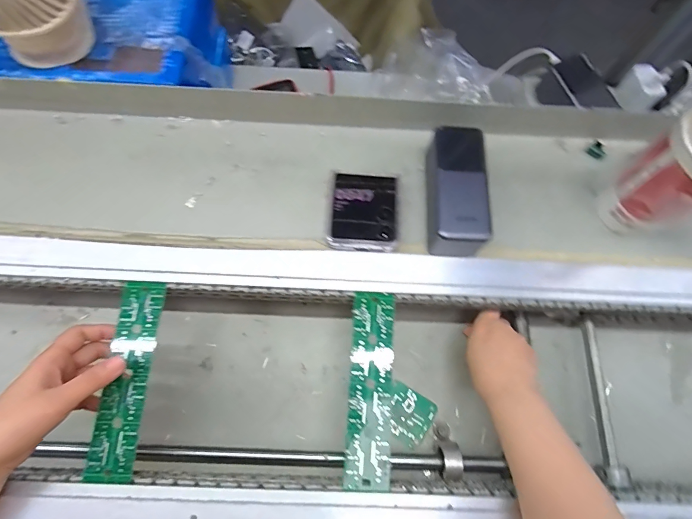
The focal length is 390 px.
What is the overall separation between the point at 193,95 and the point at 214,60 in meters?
0.117

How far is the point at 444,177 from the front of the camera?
399 mm

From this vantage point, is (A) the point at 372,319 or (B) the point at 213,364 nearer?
(A) the point at 372,319

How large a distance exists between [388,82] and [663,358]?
0.548 m

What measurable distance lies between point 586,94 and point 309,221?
0.412 meters

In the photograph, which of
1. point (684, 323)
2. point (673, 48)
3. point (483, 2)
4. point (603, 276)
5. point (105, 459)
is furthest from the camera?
point (483, 2)

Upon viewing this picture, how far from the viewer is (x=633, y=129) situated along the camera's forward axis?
446 millimetres

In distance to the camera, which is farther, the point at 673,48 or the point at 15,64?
the point at 673,48

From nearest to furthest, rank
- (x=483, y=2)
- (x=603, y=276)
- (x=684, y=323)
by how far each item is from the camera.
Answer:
(x=603, y=276), (x=684, y=323), (x=483, y=2)

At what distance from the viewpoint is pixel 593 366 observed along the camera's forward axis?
462 mm

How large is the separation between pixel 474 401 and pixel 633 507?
0.548 ft

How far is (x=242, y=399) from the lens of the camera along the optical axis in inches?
18.56

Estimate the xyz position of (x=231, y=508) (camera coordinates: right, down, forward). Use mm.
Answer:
(-98, 215, 335)

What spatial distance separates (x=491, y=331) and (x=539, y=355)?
0.404 ft

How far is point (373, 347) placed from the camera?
394 mm

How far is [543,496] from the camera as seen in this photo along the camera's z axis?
317 mm

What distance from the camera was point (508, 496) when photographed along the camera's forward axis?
34.9cm

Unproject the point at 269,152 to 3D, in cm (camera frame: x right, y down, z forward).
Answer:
(-8.8, -12.3, 45.0)

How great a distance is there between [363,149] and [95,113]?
1.031 feet

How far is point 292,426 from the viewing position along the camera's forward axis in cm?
46.3

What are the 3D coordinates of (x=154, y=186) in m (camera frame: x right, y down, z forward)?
(-0.214, -0.082, 0.435)

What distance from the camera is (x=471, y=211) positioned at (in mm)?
386

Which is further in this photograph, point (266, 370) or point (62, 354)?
point (266, 370)
